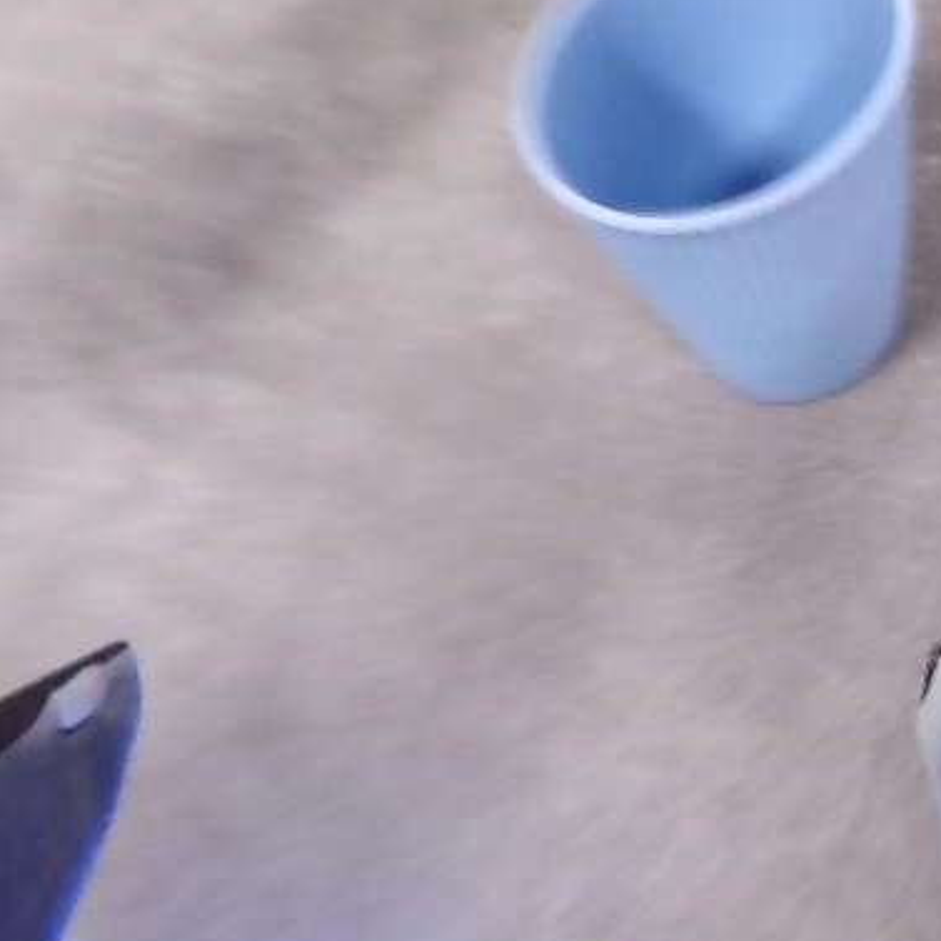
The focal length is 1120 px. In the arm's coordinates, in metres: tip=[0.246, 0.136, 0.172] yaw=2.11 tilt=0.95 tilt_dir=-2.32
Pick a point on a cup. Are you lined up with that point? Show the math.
Cup: at (730, 138)
Going straight down, the gripper lands at: (771, 887)
Offset right in the picture ≈ 0.017 m, ignoring height (the point only appears left of the landing spot because of the viewpoint)
Offset up in the picture ≈ 0.178 m
Picture right, in the arm's axes = (cos(yaw), sin(yaw)) = (cos(2.11), sin(2.11)) = (-0.513, 0.858)
Picture up, in the arm's axes = (-sin(yaw), cos(yaw)) = (-0.858, -0.513)
Move = offset right × picture right + offset up × picture up = 0.017 × (-0.513, 0.858) + 0.178 × (-0.858, -0.513) = (-0.161, -0.077) m
New position = tip + move = (0.246, 0.136) + (-0.161, -0.077) = (0.085, 0.059) m
Length of the move = √((-0.161)² + (-0.077)²) = 0.178 m
Lined up (within 0.02 m)? 0.178 ≥ 0.02, so no
